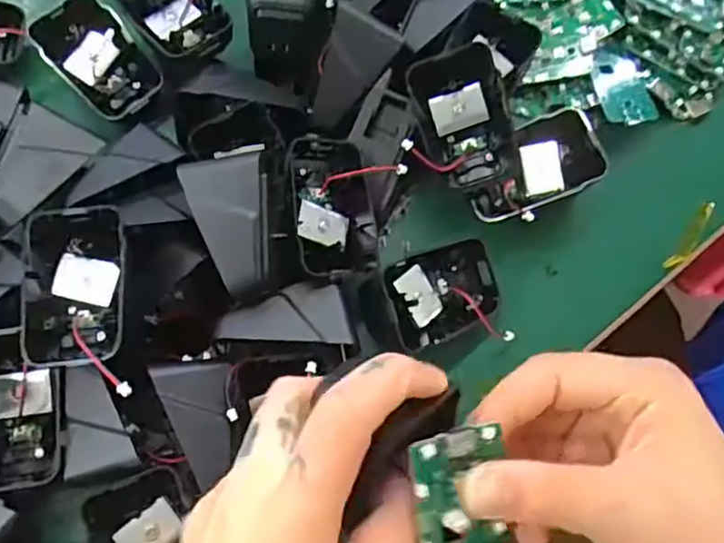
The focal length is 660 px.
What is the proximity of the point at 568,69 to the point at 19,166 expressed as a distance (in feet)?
0.988

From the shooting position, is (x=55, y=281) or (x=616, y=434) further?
(x=55, y=281)

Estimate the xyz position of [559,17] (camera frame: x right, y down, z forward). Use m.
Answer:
(0.116, -0.149, 0.396)

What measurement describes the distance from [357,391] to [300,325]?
0.109 metres

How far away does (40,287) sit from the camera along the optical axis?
0.288 meters

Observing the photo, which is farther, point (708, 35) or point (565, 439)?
point (708, 35)

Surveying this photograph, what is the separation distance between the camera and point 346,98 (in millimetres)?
342

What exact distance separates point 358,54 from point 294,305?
0.132 meters

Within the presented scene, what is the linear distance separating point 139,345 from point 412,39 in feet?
0.705

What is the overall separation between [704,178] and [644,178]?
0.124 feet

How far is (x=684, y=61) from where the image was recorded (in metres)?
0.400

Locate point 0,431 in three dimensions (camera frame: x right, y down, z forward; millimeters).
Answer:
(-167, 74, 294)

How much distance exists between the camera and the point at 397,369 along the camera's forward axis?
0.658ft

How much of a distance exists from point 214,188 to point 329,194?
0.069 m

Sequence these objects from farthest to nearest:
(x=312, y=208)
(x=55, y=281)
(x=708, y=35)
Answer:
(x=708, y=35)
(x=312, y=208)
(x=55, y=281)

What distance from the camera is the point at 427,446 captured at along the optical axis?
206 mm

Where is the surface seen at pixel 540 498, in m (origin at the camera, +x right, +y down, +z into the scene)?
(0.055, 0.070, 0.209)

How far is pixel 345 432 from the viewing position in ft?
0.631

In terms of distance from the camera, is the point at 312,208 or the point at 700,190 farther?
the point at 700,190

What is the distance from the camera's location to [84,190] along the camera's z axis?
30.9 cm

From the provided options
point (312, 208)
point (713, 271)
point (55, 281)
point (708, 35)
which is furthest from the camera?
point (713, 271)

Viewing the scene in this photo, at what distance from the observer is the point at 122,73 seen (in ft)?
1.202

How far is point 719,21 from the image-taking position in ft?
1.325
